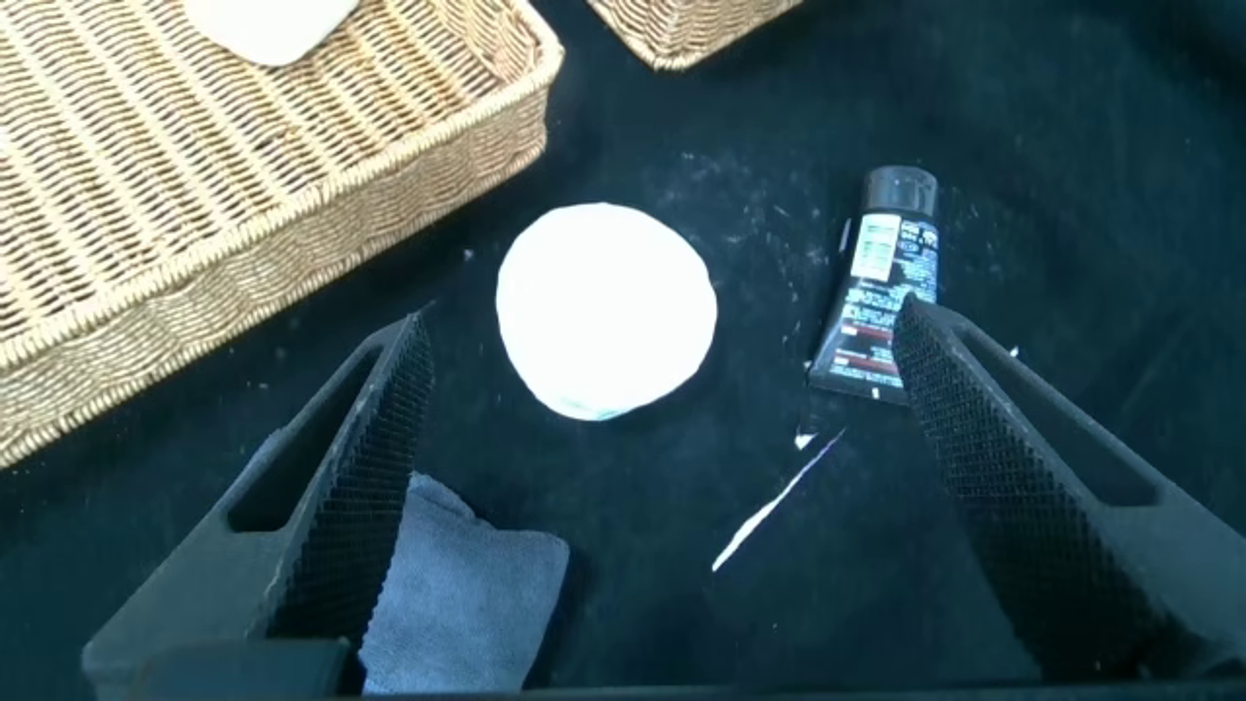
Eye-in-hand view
- Planning a pinch grasp on the roll: how wide is it?
[a] 59 mm [b] 105 mm [c] 185 mm [d] 328 mm
- b
- If you stretched a string from the cloth seen at x=458, y=614 straight to the tube seen at x=880, y=283, how long would it be?
[a] 160 mm [b] 264 mm
- b
- For this image, determine the depth of the cloth.
[a] 420 mm [b] 70 mm [c] 128 mm [d] 231 mm
- d
